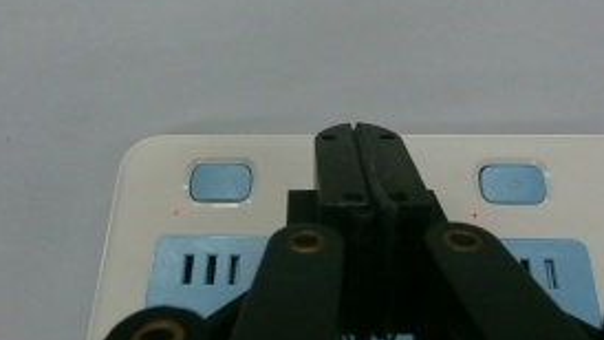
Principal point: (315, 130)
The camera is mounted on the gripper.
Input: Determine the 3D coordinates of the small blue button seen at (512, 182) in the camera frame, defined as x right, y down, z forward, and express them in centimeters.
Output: (5.6, 1.5, 13.6)
